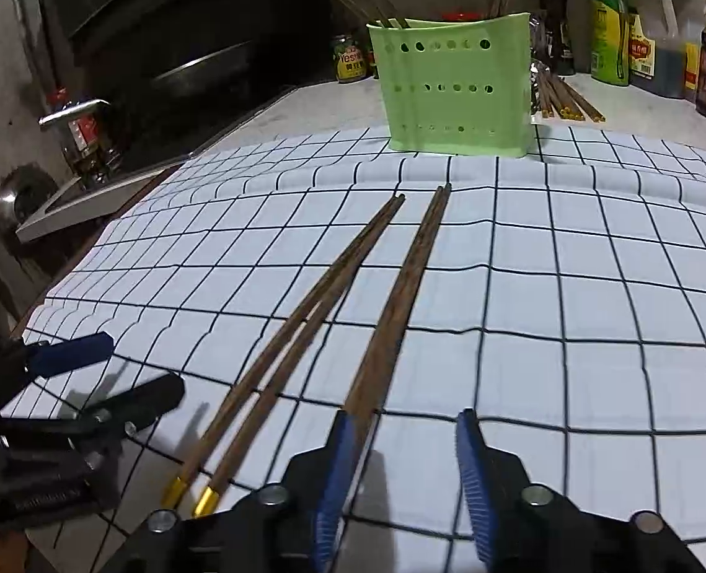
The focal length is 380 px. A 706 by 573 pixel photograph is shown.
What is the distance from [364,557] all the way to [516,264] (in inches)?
6.65

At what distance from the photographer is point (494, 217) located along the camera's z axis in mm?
240

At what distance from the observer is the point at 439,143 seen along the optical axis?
0.34 meters

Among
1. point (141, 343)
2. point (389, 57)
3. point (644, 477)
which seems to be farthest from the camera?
point (389, 57)

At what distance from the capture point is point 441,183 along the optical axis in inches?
11.47

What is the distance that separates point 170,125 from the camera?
0.70 meters

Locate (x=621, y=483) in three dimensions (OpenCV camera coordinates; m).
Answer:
(0.098, 0.071, 0.101)

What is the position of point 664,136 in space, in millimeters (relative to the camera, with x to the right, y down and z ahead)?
(367, -201, 325)

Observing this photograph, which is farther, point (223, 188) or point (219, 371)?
point (223, 188)

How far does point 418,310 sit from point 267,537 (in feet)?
0.47

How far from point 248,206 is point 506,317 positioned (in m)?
0.25

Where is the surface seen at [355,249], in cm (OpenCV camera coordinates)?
(0.1, -2.4, 24.4)

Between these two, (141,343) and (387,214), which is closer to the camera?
(141,343)

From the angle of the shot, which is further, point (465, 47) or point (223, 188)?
point (223, 188)

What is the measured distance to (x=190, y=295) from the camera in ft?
0.84

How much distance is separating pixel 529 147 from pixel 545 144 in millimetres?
22

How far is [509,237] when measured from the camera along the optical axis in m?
0.22

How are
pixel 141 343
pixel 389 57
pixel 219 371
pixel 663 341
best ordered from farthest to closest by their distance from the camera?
1. pixel 389 57
2. pixel 141 343
3. pixel 219 371
4. pixel 663 341

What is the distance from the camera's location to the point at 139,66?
0.87m

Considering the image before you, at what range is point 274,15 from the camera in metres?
0.72

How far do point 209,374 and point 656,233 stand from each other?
0.970ft

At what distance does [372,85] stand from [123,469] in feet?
2.44

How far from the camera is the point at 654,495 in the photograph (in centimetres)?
9.1
